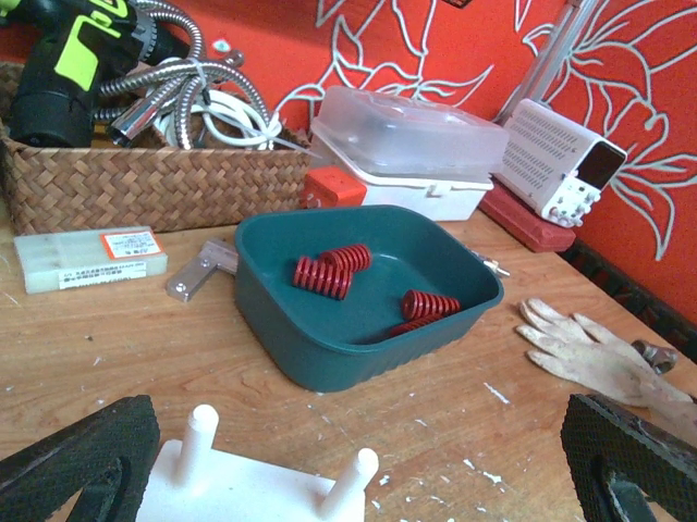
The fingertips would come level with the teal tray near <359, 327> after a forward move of twenty-five centimetres.
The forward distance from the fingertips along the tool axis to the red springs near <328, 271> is twenty-eight centimetres.
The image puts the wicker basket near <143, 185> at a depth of thirty-five centimetres.
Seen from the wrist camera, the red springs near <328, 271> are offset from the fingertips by three centimetres to the left.
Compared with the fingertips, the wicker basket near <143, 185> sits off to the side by eighteen centimetres to the left.
